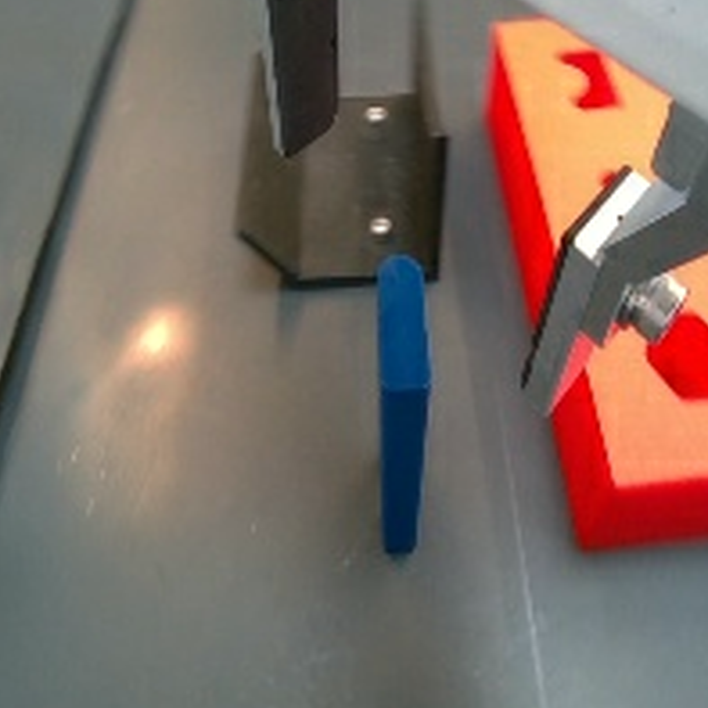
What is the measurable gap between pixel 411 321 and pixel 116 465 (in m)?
0.17

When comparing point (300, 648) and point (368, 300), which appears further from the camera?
point (368, 300)

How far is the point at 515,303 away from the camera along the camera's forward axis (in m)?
0.30

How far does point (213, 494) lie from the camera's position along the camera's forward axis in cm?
26.3

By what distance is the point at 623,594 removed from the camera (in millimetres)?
232

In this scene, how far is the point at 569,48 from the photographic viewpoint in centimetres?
31.9

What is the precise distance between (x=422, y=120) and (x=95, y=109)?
23.7 centimetres

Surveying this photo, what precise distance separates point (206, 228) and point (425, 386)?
215 millimetres

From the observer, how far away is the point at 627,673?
0.717 ft

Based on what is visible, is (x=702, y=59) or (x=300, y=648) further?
(x=300, y=648)

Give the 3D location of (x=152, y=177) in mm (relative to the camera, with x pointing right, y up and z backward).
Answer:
(-127, 84, -361)

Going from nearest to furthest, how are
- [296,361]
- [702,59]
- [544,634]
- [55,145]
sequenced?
[702,59]
[544,634]
[296,361]
[55,145]

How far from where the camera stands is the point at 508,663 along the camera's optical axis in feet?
0.73

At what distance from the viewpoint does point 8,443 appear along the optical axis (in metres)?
0.28

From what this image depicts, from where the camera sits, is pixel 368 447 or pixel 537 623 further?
pixel 368 447

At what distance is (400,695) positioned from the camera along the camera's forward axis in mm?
221

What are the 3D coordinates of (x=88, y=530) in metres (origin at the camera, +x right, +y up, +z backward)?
(-0.120, -0.060, -0.258)

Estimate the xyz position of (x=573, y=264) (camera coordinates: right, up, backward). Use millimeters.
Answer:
(41, 13, -103)

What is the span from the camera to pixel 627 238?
0.309 feet

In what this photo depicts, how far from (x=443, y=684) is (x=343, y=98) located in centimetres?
27.7

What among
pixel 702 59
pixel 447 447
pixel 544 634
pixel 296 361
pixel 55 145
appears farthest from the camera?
pixel 55 145

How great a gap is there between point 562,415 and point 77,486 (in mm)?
227

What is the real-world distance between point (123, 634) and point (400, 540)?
0.12 meters
